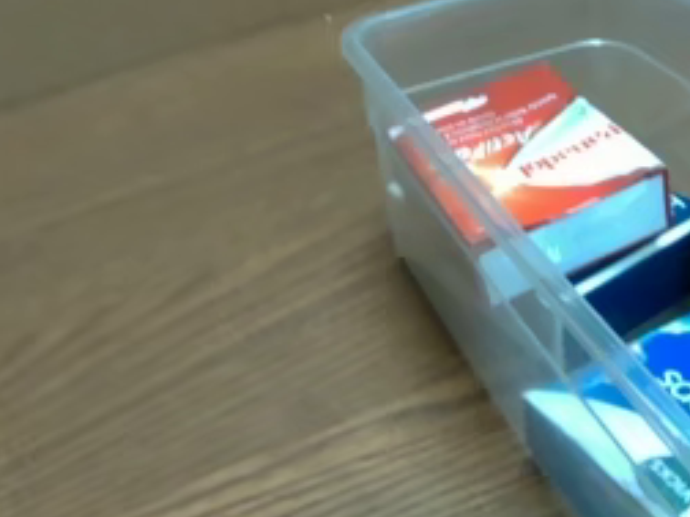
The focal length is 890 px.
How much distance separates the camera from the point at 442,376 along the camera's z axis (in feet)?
1.090

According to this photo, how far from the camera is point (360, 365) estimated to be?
1.125 ft

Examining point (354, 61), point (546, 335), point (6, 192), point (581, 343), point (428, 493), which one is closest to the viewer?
point (581, 343)

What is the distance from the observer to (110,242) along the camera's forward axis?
17.28 inches

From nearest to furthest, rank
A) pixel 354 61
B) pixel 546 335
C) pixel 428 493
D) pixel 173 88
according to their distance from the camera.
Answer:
pixel 546 335, pixel 428 493, pixel 354 61, pixel 173 88

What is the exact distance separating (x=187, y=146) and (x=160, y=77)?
0.328ft

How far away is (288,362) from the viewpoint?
35.1cm

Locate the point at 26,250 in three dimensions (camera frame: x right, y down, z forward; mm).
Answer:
(-156, -3, 445)

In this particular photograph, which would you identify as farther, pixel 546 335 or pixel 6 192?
pixel 6 192

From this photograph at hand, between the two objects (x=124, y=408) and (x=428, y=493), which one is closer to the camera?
(x=428, y=493)

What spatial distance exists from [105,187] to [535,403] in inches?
11.61

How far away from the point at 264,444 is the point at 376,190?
16.5 cm

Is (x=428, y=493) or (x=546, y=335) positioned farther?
(x=428, y=493)

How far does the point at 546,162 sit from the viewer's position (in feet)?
0.988

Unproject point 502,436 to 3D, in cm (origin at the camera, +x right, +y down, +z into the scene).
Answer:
(5.5, 6.2, 30.4)

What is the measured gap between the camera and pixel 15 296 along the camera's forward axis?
1.360 ft

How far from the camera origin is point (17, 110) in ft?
1.889

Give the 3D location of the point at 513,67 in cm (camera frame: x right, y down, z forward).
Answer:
(7.1, -7.9, 37.3)

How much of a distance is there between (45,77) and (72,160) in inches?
4.34

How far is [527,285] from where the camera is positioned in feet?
0.808

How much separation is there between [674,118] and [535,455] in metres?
0.143

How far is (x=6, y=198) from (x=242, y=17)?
22.1cm

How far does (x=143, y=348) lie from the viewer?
0.372 meters
